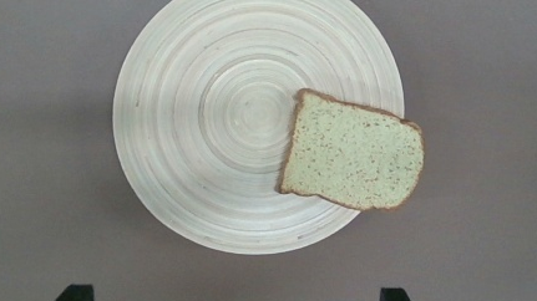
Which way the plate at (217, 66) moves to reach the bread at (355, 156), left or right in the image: right.
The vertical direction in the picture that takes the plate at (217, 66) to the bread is down.
